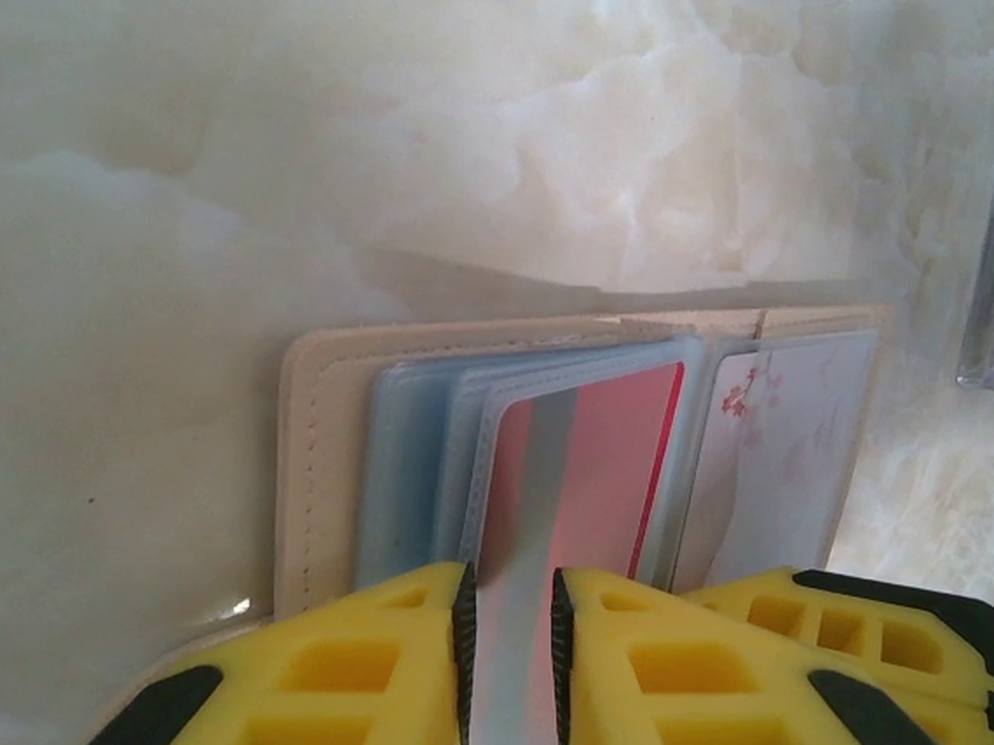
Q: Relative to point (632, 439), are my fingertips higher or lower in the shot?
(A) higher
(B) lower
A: (B) lower
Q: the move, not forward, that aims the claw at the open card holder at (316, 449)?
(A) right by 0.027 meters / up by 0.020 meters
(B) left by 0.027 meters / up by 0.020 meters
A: (B) left by 0.027 meters / up by 0.020 meters
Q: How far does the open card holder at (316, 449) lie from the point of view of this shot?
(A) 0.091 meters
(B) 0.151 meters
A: (A) 0.091 meters
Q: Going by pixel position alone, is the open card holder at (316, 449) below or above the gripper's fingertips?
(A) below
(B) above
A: (B) above
